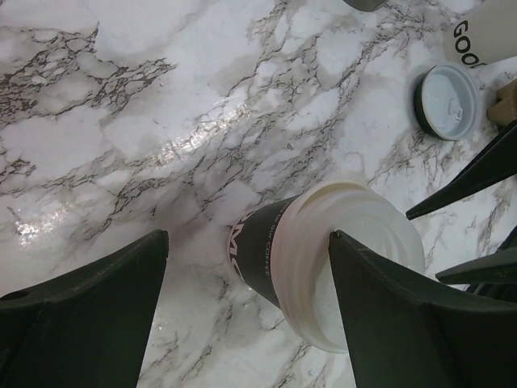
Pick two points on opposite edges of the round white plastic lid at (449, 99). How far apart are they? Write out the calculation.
Real span ≈ 9.0 cm
Opposite edges: (440, 65), (461, 138)
Span in pixels = √((461 - 440)² + (138 - 65)²) = 76 px
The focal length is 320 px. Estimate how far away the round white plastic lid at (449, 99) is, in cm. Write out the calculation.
Depth = focal length × real span / span in pixels = 320 × 9.0 / 76 = 37.9 cm
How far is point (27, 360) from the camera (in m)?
0.062
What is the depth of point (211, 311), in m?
0.251
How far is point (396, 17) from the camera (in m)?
0.366
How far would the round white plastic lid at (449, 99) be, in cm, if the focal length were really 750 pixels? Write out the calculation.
Depth = focal length × real span / span in pixels = 750 × 9.0 / 76 = 88.8 cm
